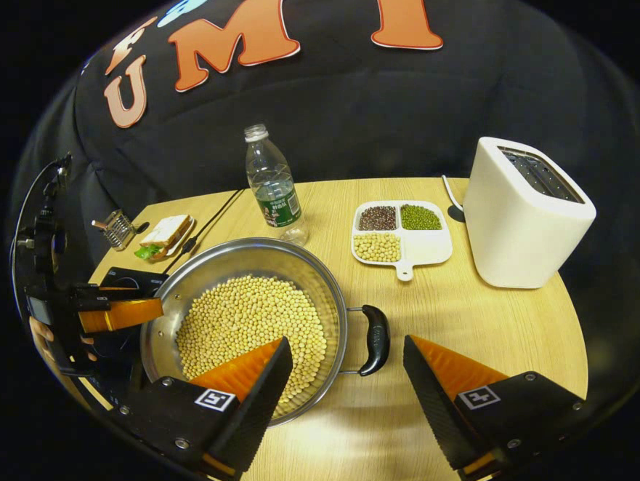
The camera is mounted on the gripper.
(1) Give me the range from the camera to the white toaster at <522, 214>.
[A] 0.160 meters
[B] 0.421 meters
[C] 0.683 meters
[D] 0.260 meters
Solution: [A] 0.160 meters
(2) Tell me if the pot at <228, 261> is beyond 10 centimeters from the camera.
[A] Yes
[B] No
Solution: [A] Yes
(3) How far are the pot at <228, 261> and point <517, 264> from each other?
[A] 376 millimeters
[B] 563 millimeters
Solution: [A] 376 millimeters
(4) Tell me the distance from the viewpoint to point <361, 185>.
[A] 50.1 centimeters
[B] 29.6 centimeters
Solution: [A] 50.1 centimeters
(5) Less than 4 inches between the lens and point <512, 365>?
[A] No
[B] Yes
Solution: [A] No
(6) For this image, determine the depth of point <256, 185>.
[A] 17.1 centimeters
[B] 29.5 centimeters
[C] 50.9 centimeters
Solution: [B] 29.5 centimeters
